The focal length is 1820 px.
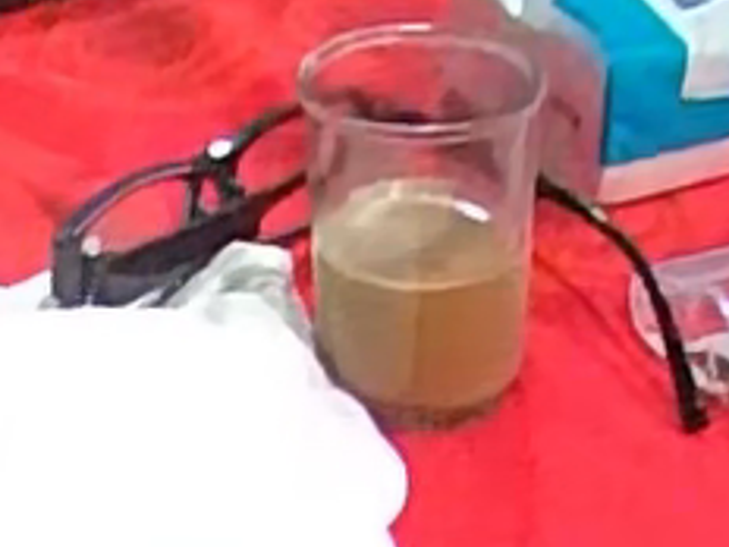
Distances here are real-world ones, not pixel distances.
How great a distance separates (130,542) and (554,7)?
20.9 centimetres

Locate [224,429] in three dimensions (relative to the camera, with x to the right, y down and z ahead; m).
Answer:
(-0.028, 0.031, 0.367)

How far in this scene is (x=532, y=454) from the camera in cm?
40.6

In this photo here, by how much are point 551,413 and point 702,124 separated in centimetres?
10.8

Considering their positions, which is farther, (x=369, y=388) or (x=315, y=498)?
(x=369, y=388)

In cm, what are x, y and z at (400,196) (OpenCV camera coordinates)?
(0.8, -1.8, 42.2)

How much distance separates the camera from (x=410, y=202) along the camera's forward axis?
42.2 centimetres

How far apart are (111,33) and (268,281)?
0.19 metres

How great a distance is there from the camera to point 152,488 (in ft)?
1.15

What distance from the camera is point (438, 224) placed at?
1.376 ft

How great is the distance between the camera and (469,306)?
39.4 cm

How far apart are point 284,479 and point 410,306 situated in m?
0.05

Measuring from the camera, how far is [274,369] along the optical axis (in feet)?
1.29

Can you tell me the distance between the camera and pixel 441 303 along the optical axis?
39.3 centimetres

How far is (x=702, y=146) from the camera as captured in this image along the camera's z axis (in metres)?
0.49

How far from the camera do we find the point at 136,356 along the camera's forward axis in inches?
14.84

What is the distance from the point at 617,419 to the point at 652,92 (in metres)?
0.10

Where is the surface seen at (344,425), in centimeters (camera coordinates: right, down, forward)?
(-0.4, 3.3, 39.7)

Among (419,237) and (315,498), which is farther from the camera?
(419,237)

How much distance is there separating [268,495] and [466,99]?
107mm
